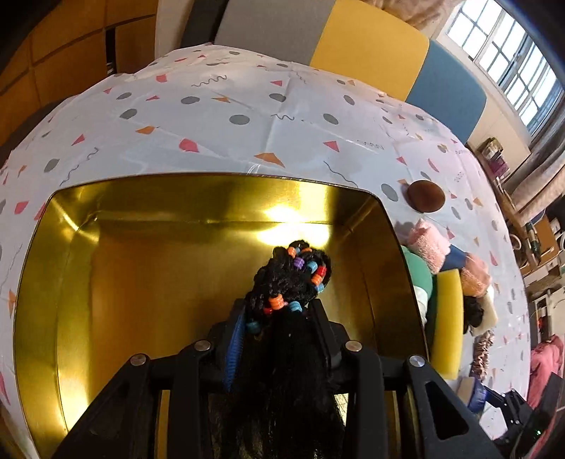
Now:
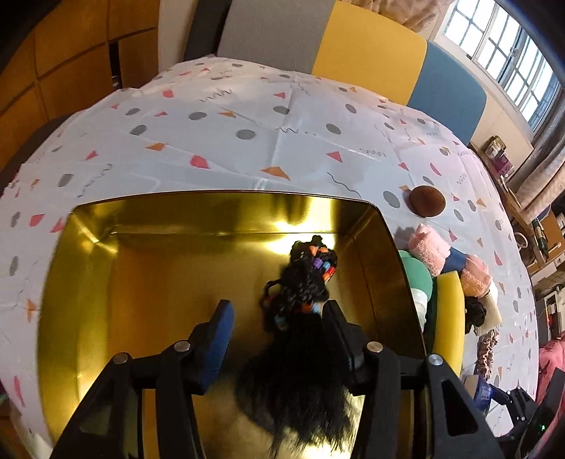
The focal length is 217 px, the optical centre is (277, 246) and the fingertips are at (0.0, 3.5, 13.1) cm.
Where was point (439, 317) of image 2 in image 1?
[439, 316]
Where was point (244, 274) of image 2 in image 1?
[234, 266]
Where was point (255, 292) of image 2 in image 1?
[245, 286]
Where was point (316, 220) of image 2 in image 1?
[312, 209]
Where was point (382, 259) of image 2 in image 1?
[382, 253]
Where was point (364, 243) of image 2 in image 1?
[363, 235]
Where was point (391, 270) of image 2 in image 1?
[392, 265]
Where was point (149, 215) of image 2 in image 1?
[132, 199]
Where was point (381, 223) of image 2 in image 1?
[382, 214]
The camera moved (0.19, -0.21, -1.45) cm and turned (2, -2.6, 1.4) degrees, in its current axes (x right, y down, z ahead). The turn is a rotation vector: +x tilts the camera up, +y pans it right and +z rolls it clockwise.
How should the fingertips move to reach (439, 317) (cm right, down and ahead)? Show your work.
In image 1: (439, 316)
Lens distortion: large, but it has little effect on this depth
Without the rotation = (439, 316) rotated by (-2, 2.6, -1.4) degrees = (459, 323)
Disparity in x = 459 − 439 = 20 px
Pixels from centre = 459 − 277 = 182 px
Depth = (focal length × move right − pixels from centre × move ahead) ÷ disparity = (217 × 0.19 − 182 × (-1.45)) ÷ 20 = (41.23 − (-263.9)) ÷ 20 = 305.13 ÷ 20 = 15.3 cm
Right of the camera ≈ 15.1 cm
Down from the camera ≈ 6.6 cm
From the fingertips = (right, down, depth) − fingertips = (15.1, 6.6, 15.3) − (0.0, 3.5, 13.1) = (15.1, 3.1, 2.2) cm
Between the fingers? no
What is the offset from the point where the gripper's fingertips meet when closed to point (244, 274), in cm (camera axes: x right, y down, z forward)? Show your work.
In image 1: (234, 266)
Lens distortion: small
Without the rotation = (234, 266) rotated by (-2, 2.6, -1.4) degrees = (245, 274)
Disparity in x = 245 − 244 = 1 px, too small to triangulate
Depth ≈ 17.8 cm
Right of the camera = (x − centre x) × depth ÷ focal length = (244 − 277) × 17.8 ÷ 217 = -2.7 cm
Down from the camera = (y − centre y) × depth ÷ focal length = (274 − 246) × 17.8 ÷ 217 = 2.3 cm
From the fingertips = (right, down, depth) − fingertips = (-2.7, 2.3, 17.8) − (0.0, 3.5, 13.1) = (-2.7, -1.2, 4.7) cm
Between the fingers? no
